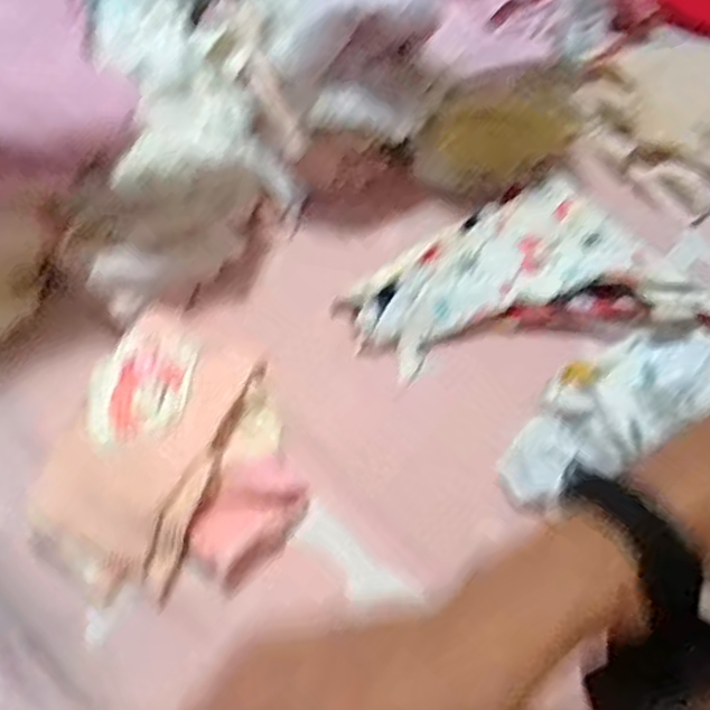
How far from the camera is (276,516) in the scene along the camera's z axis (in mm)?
541

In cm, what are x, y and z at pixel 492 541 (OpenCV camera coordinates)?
(8.5, 11.7, 53.7)

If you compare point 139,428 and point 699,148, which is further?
point 699,148

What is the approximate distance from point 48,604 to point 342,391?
0.826 ft

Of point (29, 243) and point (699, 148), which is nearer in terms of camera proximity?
point (29, 243)

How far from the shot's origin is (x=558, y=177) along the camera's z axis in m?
0.654

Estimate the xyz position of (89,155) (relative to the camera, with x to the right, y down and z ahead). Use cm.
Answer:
(-18.0, -13.5, 52.7)

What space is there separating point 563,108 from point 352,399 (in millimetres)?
277

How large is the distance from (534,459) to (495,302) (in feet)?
0.409

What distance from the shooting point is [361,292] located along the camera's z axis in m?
0.633

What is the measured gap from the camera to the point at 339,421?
0.577 metres

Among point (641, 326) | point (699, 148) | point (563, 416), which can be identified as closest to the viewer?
point (563, 416)

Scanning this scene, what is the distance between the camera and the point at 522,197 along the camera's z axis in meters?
0.664

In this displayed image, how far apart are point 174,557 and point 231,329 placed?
167 millimetres

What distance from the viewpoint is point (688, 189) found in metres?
0.670

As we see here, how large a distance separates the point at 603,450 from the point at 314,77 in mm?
323

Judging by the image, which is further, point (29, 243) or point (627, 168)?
point (627, 168)

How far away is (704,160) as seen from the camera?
68.0cm

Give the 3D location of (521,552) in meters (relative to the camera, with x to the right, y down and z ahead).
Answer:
(0.065, 0.077, 0.338)

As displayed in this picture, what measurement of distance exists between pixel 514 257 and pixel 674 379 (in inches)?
5.68

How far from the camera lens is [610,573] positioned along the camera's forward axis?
0.332 metres

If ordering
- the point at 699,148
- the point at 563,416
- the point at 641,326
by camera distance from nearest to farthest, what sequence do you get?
the point at 563,416 → the point at 641,326 → the point at 699,148

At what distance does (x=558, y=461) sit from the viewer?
1.760ft
